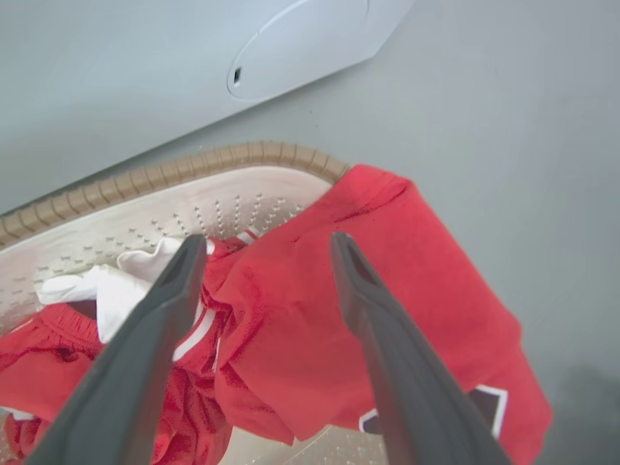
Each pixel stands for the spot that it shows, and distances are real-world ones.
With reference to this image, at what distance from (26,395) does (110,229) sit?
0.339 ft

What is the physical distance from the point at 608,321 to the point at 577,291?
0.168 feet

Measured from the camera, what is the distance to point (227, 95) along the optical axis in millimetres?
240

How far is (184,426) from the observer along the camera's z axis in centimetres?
18.9

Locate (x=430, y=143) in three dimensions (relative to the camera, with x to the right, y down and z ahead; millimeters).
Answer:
(127, -95, 355)

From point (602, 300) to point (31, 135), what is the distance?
54.9 centimetres

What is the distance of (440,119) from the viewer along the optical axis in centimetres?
36.1

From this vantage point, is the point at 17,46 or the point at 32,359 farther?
the point at 32,359

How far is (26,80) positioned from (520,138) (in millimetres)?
447

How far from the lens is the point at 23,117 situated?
0.498 feet

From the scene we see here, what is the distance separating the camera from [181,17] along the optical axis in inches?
5.76

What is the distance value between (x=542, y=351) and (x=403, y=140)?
0.265 metres

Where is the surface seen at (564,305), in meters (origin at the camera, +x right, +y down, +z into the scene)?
(0.272, 0.078, 0.369)

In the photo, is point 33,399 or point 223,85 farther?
point 223,85

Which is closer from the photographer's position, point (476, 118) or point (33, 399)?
point (33, 399)

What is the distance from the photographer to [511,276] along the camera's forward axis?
358mm

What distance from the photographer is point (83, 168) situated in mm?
234

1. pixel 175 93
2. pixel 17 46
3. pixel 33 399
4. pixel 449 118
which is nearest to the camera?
pixel 17 46

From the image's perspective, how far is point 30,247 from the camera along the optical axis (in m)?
0.144

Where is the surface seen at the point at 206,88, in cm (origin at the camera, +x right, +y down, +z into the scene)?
(-7.4, -10.2, 21.6)

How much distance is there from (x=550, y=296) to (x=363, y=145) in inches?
10.18

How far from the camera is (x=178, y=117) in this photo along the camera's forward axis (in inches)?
9.29

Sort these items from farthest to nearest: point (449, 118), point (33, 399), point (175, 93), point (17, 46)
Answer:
point (449, 118)
point (175, 93)
point (33, 399)
point (17, 46)
